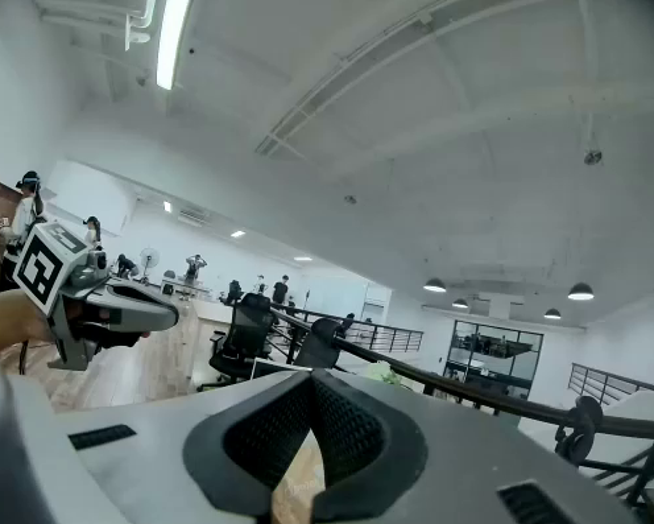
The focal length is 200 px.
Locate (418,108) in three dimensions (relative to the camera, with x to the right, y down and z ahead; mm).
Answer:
(779, -1288, 1396)

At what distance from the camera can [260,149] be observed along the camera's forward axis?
6.939 feet

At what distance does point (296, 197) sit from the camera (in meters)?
2.55

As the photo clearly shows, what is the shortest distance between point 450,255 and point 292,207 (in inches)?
105.71

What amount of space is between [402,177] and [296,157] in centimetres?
125.9

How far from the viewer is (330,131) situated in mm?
1853

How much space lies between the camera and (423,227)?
279.6cm

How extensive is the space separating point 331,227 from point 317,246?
34.7 centimetres

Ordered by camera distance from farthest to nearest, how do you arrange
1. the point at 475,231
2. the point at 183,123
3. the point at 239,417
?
the point at 475,231, the point at 183,123, the point at 239,417

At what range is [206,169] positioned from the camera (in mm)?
2007

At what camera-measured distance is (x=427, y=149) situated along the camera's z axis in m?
1.74

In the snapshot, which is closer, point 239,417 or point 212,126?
point 239,417

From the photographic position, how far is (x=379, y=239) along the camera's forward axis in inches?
129.48

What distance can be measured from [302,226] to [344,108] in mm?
1554

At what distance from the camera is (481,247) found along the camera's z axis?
266.1cm

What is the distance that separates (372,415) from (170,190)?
8.973 ft

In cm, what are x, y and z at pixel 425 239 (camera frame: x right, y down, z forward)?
(156.4, -36.9, 303.0)

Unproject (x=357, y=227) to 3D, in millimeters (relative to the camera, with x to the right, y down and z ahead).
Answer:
(478, -530, 3054)

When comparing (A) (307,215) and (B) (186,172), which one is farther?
(A) (307,215)

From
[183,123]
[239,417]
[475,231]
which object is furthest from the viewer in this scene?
[475,231]

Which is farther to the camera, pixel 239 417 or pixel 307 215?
pixel 307 215

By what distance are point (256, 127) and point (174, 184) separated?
3.757 ft

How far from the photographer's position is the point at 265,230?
101.22 inches
